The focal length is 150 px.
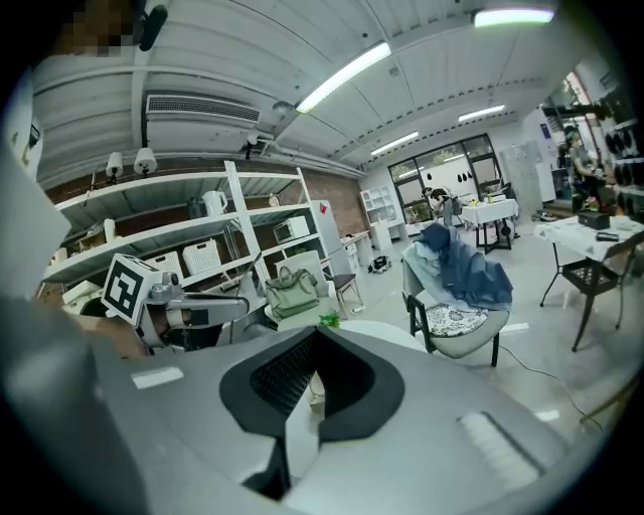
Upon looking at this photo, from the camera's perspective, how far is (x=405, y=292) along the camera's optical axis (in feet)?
2.184

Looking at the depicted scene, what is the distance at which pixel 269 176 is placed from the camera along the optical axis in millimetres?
1611

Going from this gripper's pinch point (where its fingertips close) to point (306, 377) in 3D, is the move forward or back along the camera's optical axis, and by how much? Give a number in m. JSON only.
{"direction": "back", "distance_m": 0.022}

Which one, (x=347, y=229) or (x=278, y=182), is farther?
(x=347, y=229)

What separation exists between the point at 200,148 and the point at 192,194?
2.538 feet

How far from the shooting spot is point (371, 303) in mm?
1758

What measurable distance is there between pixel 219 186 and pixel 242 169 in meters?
0.853

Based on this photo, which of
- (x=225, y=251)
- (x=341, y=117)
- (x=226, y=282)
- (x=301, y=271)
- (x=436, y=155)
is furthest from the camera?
(x=436, y=155)

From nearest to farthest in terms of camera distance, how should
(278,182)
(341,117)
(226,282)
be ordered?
(226,282) → (278,182) → (341,117)

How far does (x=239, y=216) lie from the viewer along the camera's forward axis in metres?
1.280

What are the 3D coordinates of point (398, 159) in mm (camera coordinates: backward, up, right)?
(-3967, 2921, 2428)

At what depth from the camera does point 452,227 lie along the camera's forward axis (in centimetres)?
63.6

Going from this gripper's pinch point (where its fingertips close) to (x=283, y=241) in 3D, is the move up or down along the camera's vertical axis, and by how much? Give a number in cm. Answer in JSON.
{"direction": "up", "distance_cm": 21.2}

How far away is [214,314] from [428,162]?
5.386m

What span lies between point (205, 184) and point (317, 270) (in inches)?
54.99

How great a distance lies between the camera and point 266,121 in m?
1.776

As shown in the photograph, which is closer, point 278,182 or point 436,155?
point 278,182

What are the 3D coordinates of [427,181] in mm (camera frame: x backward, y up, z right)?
(-3715, 2136, 3151)

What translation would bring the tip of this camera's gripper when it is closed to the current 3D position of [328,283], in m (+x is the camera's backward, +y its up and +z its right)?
(-1.225, -0.208, 0.079)

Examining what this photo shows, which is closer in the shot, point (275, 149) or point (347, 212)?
point (275, 149)

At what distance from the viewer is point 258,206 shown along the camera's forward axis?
209.8 cm

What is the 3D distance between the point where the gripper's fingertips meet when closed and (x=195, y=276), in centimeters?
125.0

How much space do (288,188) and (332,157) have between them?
1.827m

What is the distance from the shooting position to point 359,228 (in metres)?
4.351

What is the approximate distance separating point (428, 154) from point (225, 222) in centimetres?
519.1

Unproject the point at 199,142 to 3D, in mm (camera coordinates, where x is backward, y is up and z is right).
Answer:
(-1317, 1366, -1476)

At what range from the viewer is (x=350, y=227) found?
3978mm
